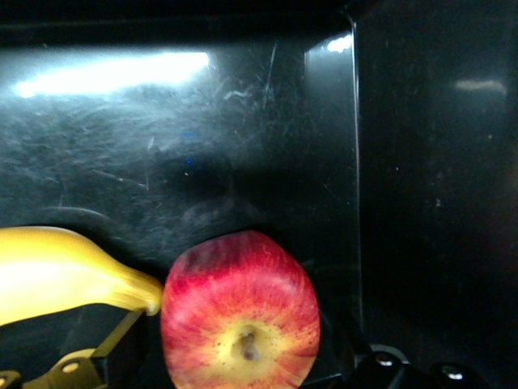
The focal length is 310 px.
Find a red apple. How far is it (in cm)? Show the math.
Location: (239, 324)
Edges: (162, 309), (317, 309)
Size in pixels = 317 - 162 = 155 px
Physical size: about 6.1 cm
Distance from the camera = focal length * physical size / size in pixels = 310 * 6.1 / 155 = 12.2 cm
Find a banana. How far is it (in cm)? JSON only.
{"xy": [54, 271], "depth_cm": 12.9}
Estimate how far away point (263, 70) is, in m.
0.155
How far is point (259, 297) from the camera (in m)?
0.115
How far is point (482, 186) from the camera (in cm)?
10.5
